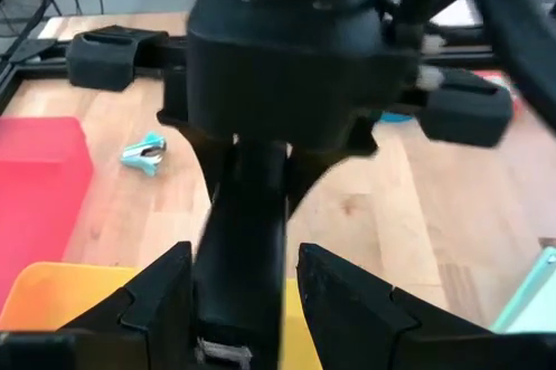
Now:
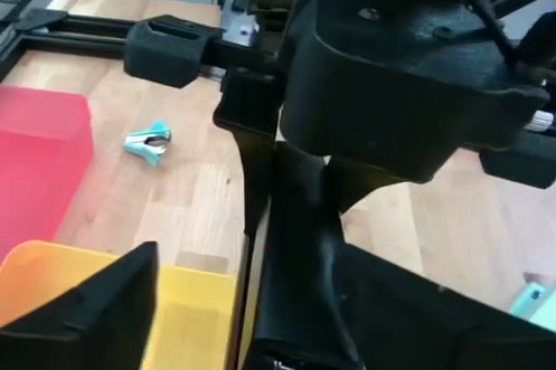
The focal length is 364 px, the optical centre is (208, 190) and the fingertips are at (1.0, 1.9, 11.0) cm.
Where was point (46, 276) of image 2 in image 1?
[55, 296]
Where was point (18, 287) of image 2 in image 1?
[28, 309]
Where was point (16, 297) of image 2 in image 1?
[26, 319]
